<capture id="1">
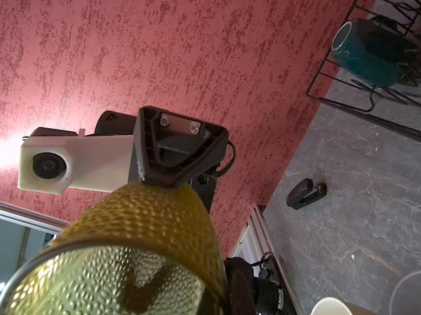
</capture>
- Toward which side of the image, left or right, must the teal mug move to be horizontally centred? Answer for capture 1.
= left
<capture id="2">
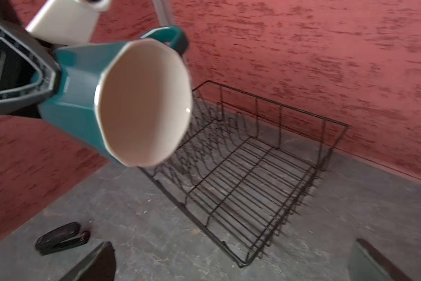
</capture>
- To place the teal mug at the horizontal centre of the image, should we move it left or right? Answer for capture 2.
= right
